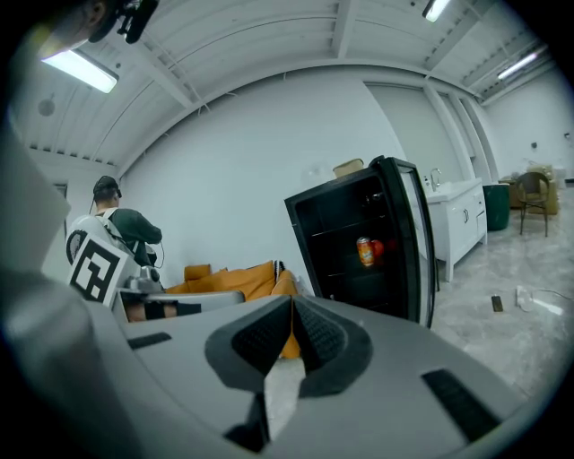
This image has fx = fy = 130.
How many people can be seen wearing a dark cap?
One

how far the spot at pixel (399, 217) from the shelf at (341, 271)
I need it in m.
0.51 metres

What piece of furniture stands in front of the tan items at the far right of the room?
A chair

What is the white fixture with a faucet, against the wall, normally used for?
It is normally used for washing things such as hands or dishes.

